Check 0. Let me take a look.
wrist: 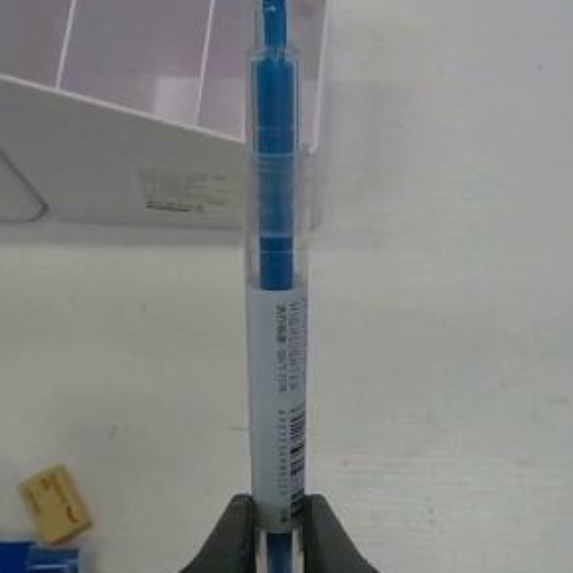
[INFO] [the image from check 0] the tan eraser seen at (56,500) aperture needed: 1.0 inches
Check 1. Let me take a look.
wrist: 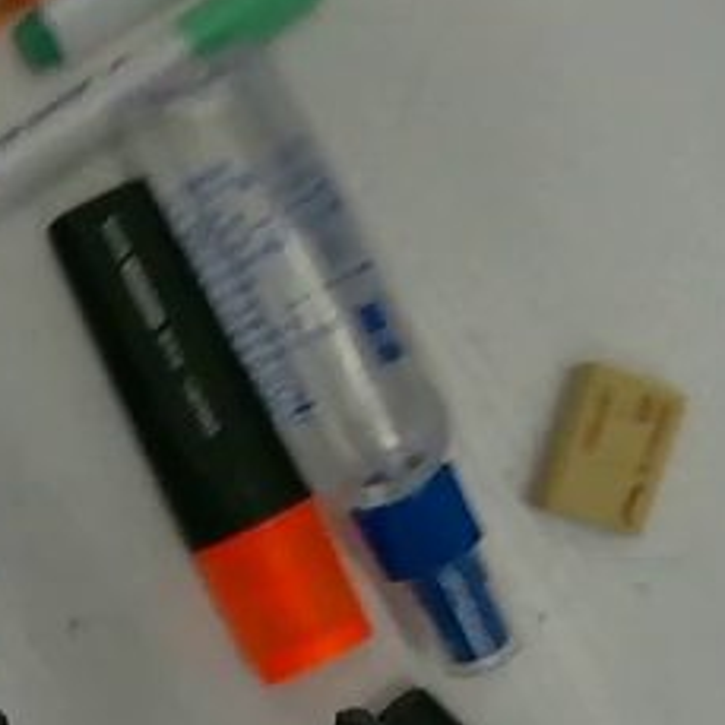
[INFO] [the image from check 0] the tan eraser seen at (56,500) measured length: 1.4 inches
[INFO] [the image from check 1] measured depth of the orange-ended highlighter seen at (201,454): 9.8 inches
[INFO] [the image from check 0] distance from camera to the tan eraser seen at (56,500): 14.1 inches
